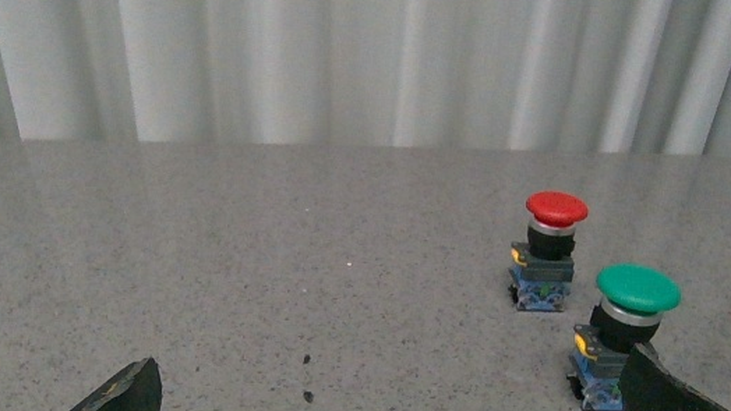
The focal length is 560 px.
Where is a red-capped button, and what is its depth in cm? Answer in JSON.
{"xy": [558, 206], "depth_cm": 35.3}
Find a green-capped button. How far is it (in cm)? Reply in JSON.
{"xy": [636, 289], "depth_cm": 27.2}
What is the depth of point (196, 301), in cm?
38.8
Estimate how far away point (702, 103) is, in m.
0.655
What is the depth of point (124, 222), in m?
0.493
